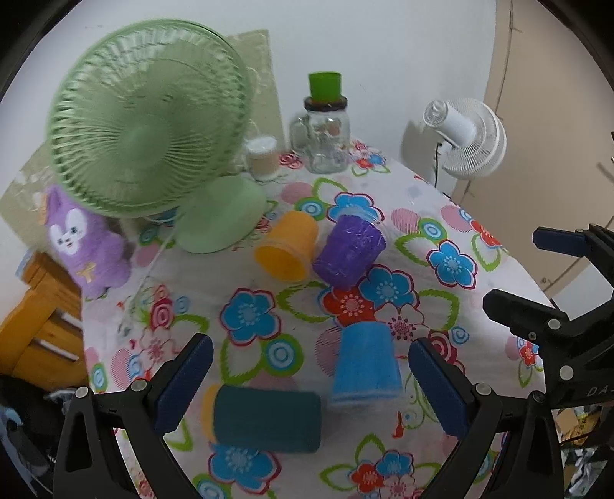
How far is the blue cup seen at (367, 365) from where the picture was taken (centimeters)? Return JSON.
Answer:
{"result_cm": 18.6}
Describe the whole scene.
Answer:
A table covered with a bright floral cloth holds orange, purple and blue cups, a dark teal object, a glass jar with a green top and a large pale green fan. A purple plush toy and part of a wooden chair are on the left, and a smaller white fan is at the back right. The black fingers of a gripper reach in from the bottom of the view.
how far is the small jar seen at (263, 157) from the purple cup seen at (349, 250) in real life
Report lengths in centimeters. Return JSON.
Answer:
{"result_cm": 24.8}
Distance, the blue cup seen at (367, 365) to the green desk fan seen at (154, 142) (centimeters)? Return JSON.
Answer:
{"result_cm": 26.4}
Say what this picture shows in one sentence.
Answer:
A black gripper reaches over a table with a floral cloth that holds several colorful cups, a glass jar and a green fan.
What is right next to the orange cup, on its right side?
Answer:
A purple cup
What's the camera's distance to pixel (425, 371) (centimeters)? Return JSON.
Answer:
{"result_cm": 9.1}
